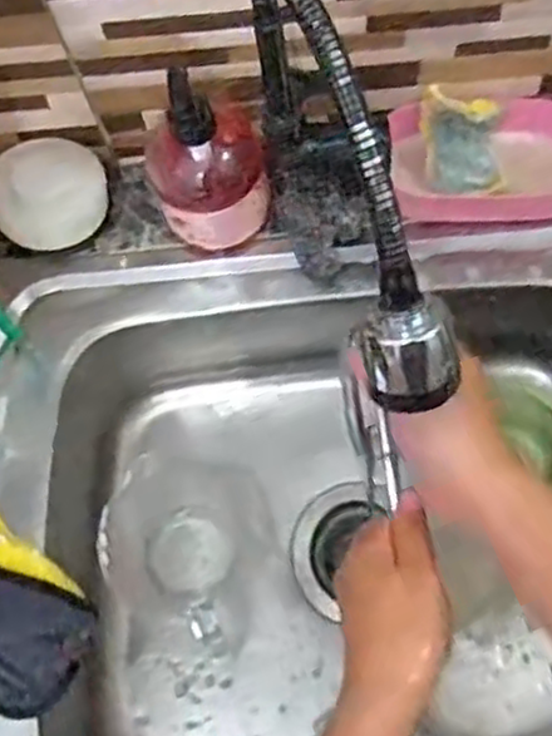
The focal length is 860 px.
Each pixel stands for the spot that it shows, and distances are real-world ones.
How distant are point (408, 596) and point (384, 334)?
14.4 centimetres

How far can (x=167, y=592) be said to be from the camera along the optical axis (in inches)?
27.99

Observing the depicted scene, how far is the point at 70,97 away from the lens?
0.627 metres

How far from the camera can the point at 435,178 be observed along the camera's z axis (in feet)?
2.145

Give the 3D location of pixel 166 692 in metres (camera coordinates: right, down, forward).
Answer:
(-0.080, 0.236, 0.692)

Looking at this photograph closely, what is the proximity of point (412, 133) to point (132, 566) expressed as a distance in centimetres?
40.4

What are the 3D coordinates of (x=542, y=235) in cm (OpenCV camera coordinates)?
(20.4, -10.2, 64.1)

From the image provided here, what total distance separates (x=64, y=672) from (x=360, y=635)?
0.221m

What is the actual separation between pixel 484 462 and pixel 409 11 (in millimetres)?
310

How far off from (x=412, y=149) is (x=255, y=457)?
11.42 inches

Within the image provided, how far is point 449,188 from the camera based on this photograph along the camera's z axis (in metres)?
0.654

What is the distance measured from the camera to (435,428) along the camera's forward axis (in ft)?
1.474

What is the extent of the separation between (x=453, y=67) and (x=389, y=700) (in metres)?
0.420

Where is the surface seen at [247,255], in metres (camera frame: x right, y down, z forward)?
(-0.022, -0.092, 0.687)

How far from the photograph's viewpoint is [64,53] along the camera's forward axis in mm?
587

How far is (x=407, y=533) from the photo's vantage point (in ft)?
1.621

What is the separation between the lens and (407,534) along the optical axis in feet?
1.617

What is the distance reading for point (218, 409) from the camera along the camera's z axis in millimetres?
772
